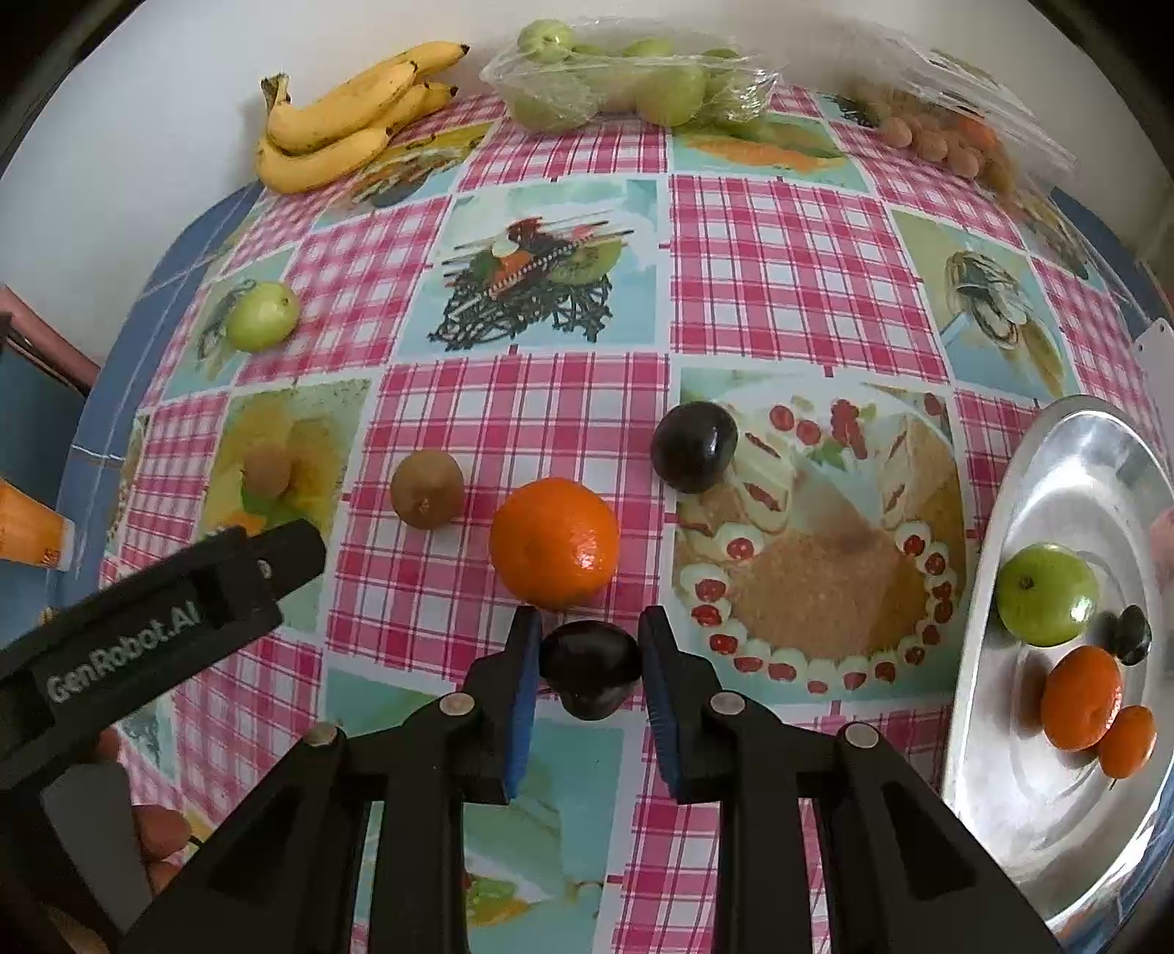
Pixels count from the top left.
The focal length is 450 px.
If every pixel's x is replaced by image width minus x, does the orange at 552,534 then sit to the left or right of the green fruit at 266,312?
Left.
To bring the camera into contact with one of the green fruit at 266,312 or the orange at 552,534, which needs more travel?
The green fruit.
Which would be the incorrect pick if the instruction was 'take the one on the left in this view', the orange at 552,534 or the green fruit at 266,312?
The orange.
